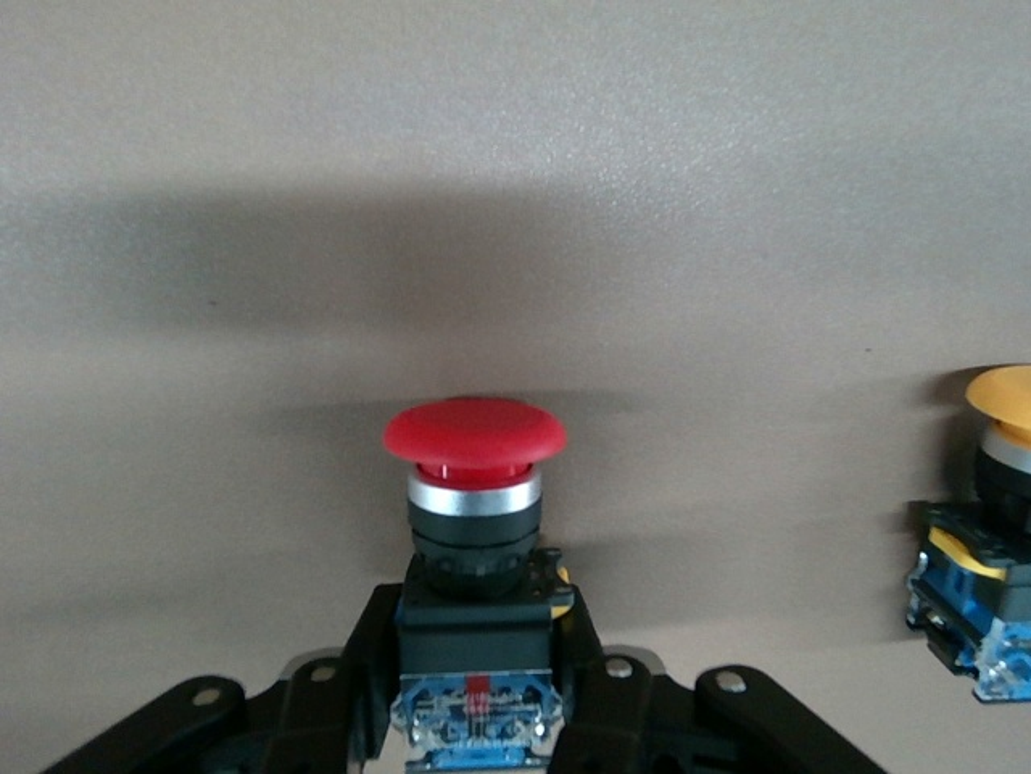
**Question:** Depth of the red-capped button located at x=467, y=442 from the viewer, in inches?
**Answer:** 4.9 inches

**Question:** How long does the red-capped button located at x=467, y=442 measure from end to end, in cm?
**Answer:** 3.7 centimeters

